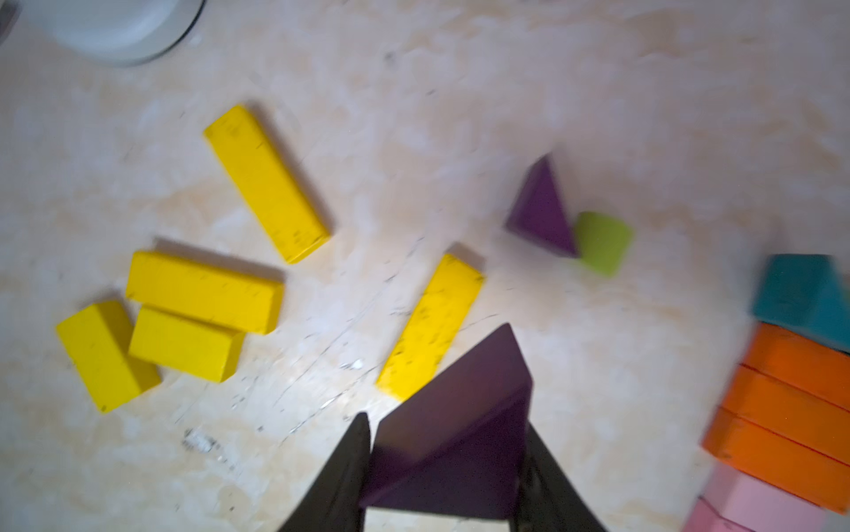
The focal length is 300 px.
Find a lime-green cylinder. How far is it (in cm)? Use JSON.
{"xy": [602, 242], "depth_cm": 18.6}
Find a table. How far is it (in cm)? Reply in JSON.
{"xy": [459, 115], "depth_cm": 19.3}
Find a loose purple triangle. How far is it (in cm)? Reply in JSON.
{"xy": [545, 216], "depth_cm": 16.8}
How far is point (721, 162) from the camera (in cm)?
19.5
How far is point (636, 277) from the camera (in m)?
0.197
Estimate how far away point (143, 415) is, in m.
0.199
